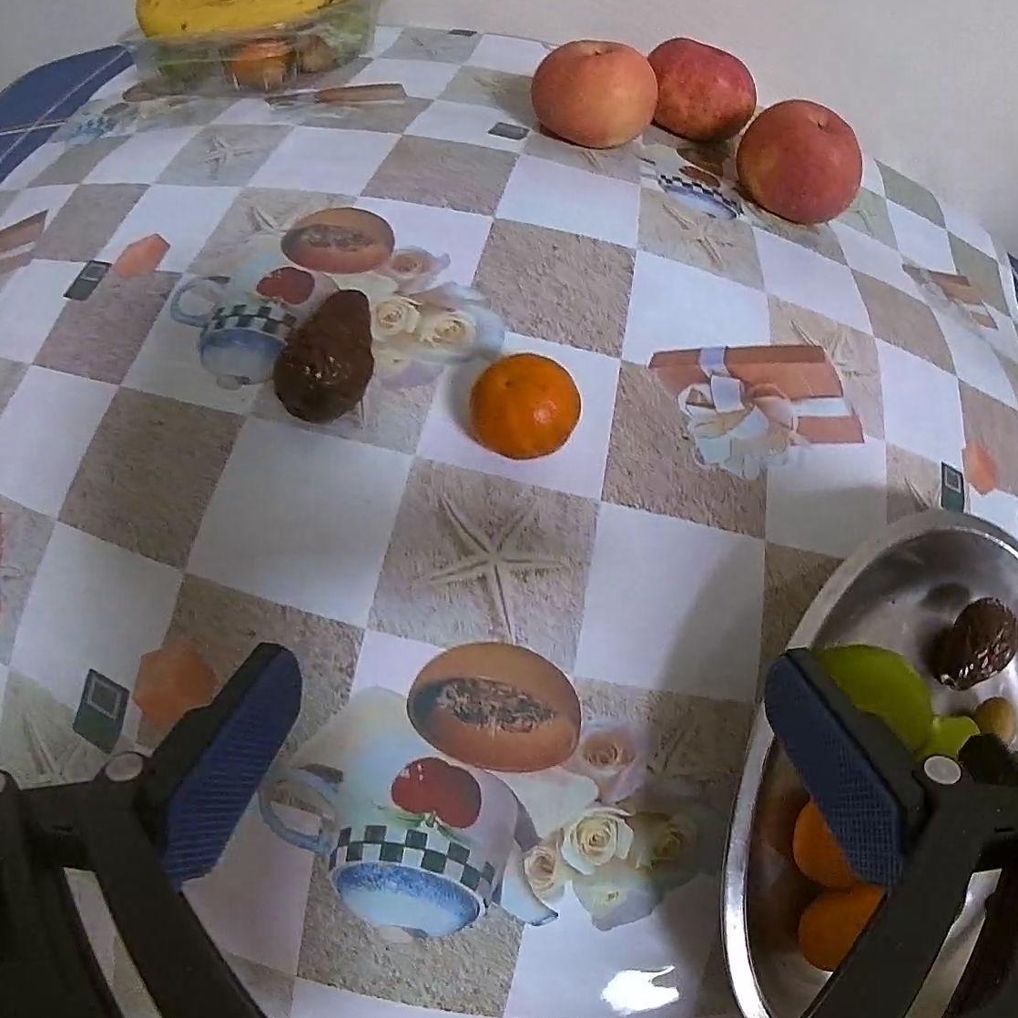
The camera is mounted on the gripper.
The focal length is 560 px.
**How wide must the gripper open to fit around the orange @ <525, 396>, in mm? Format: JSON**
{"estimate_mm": 36}

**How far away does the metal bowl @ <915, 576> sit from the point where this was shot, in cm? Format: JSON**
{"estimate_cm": 19.0}

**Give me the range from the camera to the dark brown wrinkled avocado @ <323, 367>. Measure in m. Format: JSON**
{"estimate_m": 0.169}

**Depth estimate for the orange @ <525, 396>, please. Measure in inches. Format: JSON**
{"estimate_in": 6.8}

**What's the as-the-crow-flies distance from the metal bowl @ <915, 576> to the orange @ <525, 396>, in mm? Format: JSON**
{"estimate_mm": 175}

